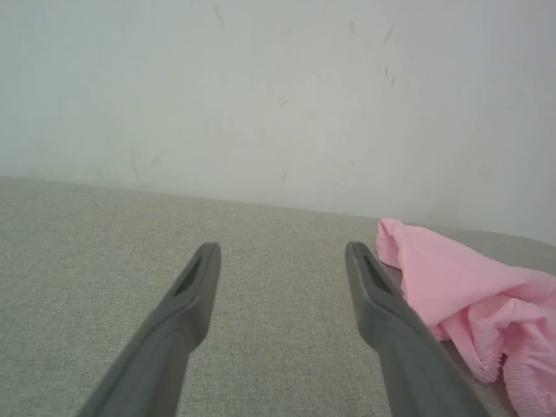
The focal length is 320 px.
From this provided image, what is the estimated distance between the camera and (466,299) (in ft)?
0.760

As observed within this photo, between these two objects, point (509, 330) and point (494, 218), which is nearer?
point (509, 330)

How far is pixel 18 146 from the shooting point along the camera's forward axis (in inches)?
20.59

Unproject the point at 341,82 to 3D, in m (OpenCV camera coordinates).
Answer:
(0.106, -0.212, 0.530)

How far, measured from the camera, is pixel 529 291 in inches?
9.15

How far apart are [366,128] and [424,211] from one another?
249 mm

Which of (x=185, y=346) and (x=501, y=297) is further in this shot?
(x=501, y=297)

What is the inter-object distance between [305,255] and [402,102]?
37.9 cm

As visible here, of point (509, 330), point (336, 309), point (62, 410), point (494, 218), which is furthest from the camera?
point (494, 218)

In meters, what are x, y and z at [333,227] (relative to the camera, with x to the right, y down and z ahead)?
(0.074, 0.026, 0.426)

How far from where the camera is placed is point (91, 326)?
219 millimetres

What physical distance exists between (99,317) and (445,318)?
25.2 centimetres

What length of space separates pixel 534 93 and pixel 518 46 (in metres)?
0.105

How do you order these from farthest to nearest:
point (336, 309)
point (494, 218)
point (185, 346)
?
point (494, 218) > point (336, 309) > point (185, 346)

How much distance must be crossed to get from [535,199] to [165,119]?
0.822 m

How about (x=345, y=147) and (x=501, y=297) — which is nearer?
(x=501, y=297)

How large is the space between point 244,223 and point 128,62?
31.3 centimetres

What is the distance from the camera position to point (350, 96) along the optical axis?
1.787 feet

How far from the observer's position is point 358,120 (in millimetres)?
567

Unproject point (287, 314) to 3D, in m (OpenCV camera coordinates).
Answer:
(0.008, 0.086, 0.259)

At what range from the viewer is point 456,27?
1.659 feet

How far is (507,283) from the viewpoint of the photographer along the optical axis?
0.755ft

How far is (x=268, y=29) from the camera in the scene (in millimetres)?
479
